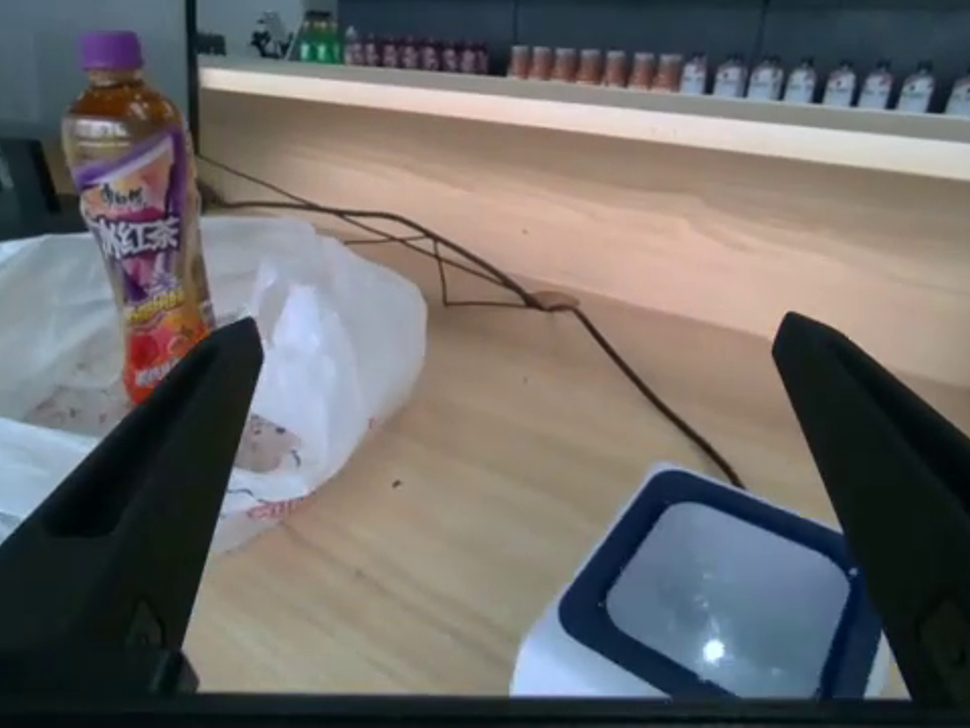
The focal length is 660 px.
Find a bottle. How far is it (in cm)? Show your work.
Position in the image: (128, 152)
Edges: (87, 223), (197, 196)
Span in pixels = √((197 - 87)² + (223 - 196)²) = 113 px
True span ≈ 5.9 cm
Distance from the camera = focal length · true span / span in pixels = 660 · 5.9 / 113 = 34.5 cm
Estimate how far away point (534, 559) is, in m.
0.32
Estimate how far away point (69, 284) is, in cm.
45.7
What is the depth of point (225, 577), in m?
0.31
